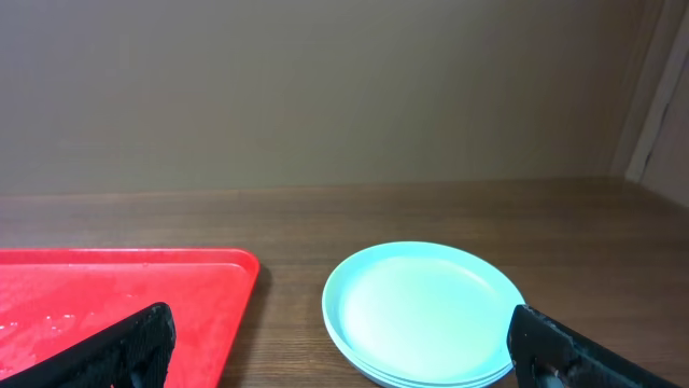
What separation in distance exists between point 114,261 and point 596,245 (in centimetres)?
60.4

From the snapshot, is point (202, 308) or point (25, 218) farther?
point (25, 218)

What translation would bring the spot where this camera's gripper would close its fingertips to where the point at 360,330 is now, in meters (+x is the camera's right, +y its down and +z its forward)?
(0.017, 0.091, 0.225)

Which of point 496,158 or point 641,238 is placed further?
point 496,158

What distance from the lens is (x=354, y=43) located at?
534 millimetres

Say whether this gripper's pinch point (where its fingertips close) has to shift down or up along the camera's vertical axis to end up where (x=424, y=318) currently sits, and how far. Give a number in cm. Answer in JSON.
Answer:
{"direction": "down", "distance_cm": 8.5}

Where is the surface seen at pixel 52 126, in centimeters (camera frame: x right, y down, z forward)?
(-48.4, -11.0, 57.8)

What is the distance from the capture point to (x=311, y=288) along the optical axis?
1.255ft

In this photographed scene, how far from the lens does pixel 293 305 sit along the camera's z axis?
14.15 inches

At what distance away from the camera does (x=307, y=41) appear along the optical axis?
531 millimetres

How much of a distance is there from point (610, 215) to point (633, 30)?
290mm

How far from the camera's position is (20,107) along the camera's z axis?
1.853 ft

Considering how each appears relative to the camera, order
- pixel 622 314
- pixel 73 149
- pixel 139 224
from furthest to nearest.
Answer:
pixel 73 149
pixel 139 224
pixel 622 314

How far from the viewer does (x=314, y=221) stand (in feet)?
1.687

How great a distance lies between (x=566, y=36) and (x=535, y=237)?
12.79 inches

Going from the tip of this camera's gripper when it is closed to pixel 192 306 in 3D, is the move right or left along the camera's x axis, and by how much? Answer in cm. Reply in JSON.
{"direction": "left", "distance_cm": 15.3}

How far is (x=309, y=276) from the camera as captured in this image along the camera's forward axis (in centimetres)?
40.2

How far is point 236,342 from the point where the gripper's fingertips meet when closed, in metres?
0.264

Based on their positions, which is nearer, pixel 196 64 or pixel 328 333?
pixel 328 333

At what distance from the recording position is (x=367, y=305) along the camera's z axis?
1.139ft

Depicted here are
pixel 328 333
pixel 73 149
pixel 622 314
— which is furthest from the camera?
pixel 73 149

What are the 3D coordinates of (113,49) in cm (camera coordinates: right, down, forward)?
(-34.9, -22.0, 53.0)

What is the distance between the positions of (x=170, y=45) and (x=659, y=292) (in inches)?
27.47

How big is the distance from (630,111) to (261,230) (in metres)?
0.636

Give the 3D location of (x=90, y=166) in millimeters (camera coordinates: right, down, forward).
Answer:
(-440, -46, 608)

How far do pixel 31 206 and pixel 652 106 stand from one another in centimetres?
104.8

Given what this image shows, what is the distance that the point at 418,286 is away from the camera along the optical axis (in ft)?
1.218
